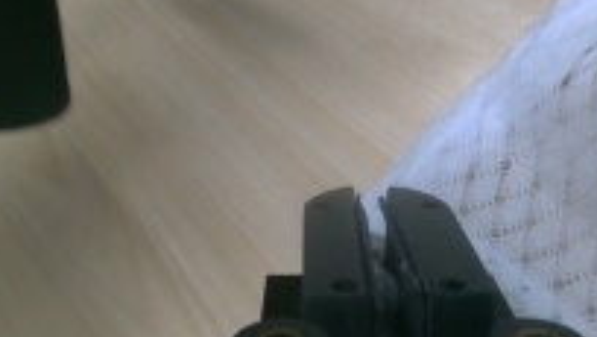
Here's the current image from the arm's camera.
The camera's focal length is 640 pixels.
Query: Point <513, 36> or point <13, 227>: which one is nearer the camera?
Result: point <513, 36>
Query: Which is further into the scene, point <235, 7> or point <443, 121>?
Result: point <235, 7>
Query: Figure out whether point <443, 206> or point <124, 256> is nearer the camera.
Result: point <443, 206>
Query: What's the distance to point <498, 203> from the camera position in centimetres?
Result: 12.2 cm
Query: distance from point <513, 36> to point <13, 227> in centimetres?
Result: 18.0 cm
